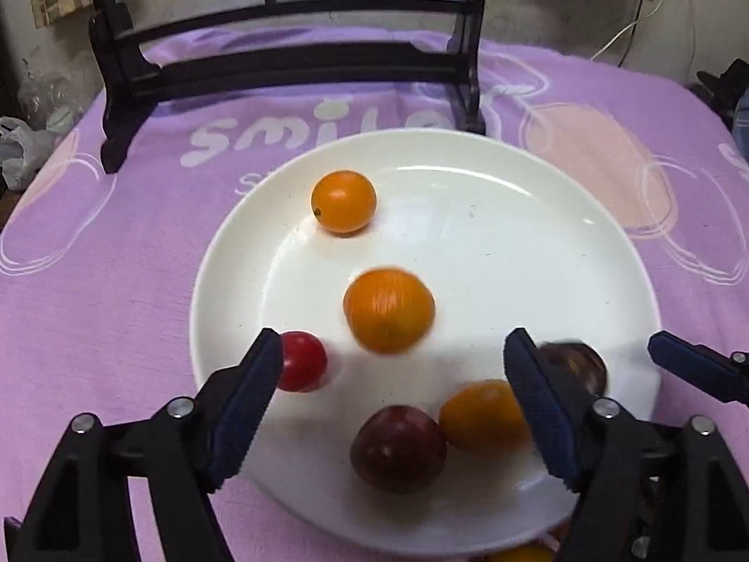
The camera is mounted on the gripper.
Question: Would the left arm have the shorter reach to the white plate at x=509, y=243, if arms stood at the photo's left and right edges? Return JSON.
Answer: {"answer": "no"}

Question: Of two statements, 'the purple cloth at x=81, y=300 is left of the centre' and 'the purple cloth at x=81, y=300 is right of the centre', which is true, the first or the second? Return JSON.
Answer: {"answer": "the first"}

